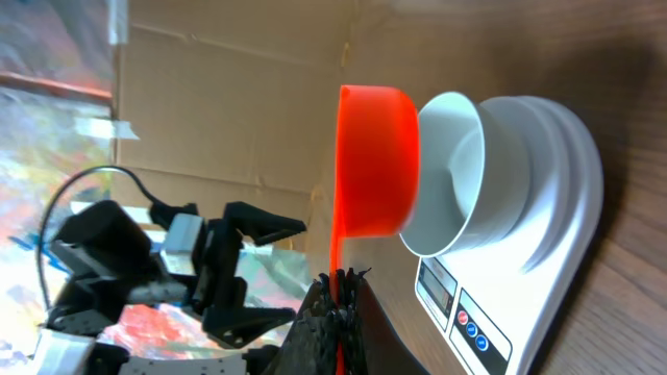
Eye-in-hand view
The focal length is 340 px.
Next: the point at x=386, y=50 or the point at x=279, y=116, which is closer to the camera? point at x=386, y=50
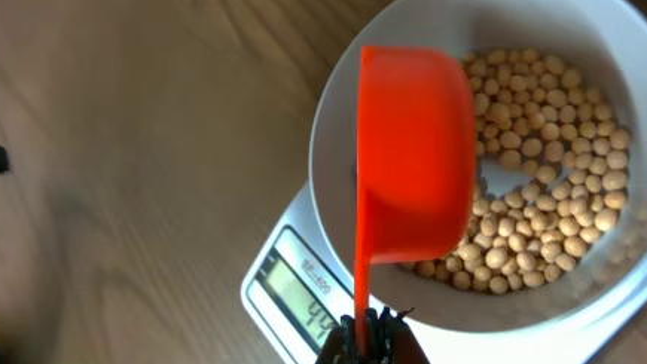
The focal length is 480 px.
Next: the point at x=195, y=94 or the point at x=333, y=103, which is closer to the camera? point at x=333, y=103
